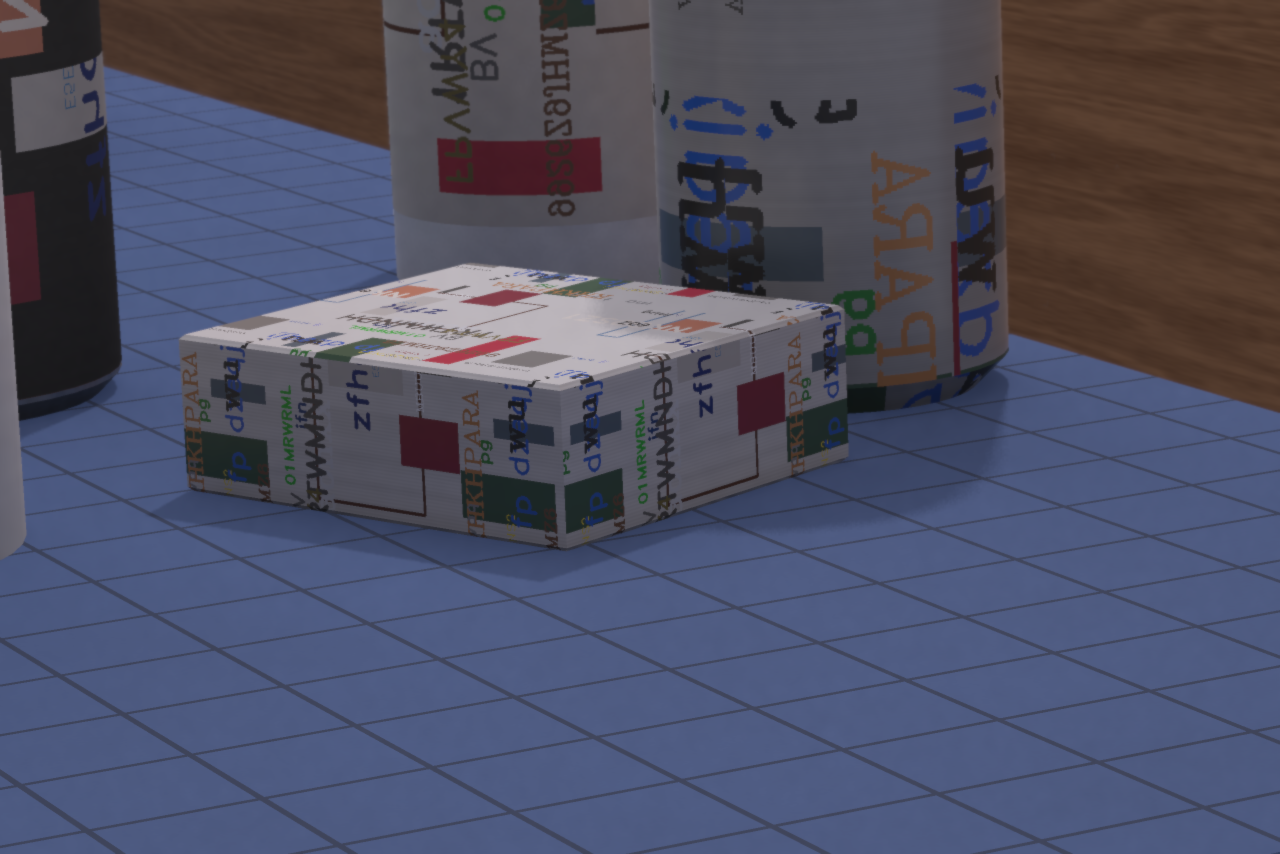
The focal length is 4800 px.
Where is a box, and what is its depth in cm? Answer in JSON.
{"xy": [515, 402], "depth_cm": 78.7}
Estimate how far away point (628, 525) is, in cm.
79.8
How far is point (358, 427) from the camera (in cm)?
81.1
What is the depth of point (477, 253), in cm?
100.4
